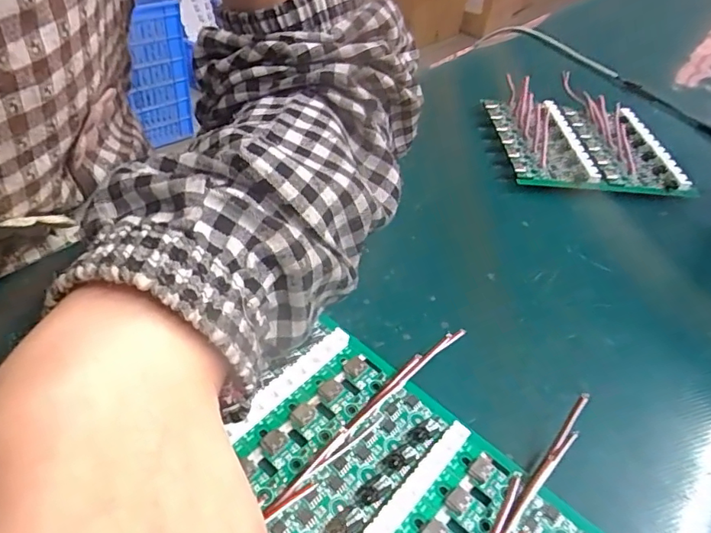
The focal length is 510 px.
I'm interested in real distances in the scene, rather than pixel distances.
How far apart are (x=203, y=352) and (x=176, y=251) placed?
0.031m

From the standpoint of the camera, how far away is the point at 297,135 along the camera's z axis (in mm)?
212

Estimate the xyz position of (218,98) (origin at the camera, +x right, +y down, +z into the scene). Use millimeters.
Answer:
(-70, -85, 258)

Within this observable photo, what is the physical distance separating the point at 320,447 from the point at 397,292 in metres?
0.096

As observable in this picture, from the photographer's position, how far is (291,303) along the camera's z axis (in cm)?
18.4

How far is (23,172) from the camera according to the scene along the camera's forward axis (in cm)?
19.1

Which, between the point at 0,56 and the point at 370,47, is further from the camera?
the point at 370,47

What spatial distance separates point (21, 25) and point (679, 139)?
18.14 inches

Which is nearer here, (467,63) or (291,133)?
(291,133)

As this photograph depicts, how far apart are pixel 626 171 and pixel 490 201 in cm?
9.1

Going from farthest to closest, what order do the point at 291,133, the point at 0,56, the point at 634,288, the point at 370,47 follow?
1. the point at 634,288
2. the point at 370,47
3. the point at 291,133
4. the point at 0,56

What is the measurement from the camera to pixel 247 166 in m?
0.183

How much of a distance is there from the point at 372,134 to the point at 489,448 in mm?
145

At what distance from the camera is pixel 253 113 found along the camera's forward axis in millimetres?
235

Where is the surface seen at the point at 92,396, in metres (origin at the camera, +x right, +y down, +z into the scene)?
(-0.062, 0.031, 0.118)

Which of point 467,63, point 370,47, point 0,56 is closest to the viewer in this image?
point 0,56

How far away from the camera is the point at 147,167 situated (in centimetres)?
18.5

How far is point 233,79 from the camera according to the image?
248mm

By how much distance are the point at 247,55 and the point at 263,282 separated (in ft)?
0.418

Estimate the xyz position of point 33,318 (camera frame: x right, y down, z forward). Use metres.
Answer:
(-0.143, 0.023, 0.220)

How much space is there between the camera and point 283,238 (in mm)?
170

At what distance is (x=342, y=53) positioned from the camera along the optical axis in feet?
0.783

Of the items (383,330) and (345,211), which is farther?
(383,330)
